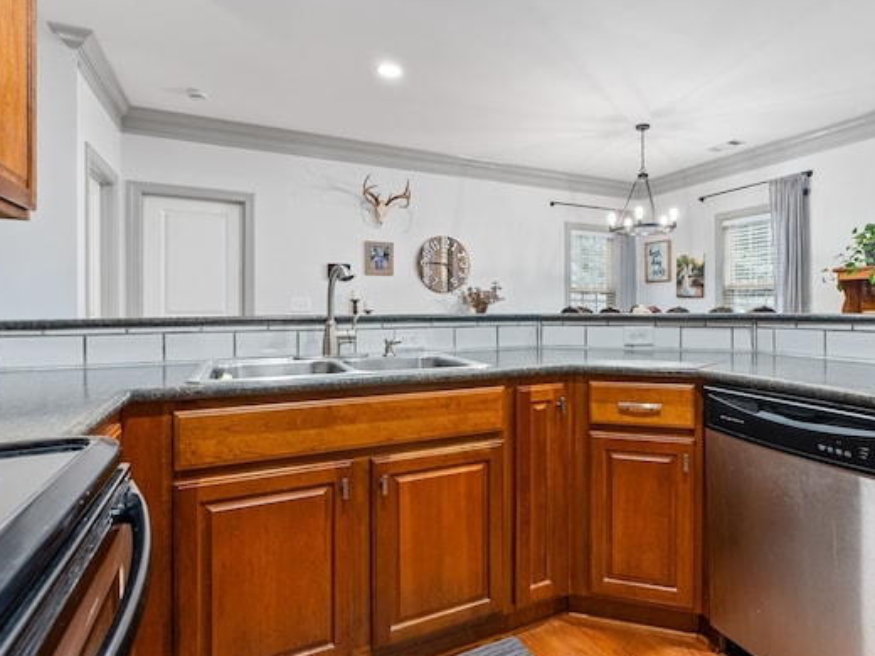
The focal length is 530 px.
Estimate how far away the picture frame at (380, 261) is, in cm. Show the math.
Edge pixels: (379, 241), (379, 276)
Real size ≈ 31.0 cm
Size in the image = 276 - 241 = 35 px
Depth = focal length × real size / size in the image = 530 × 31.0 / 35 = 469.4 cm
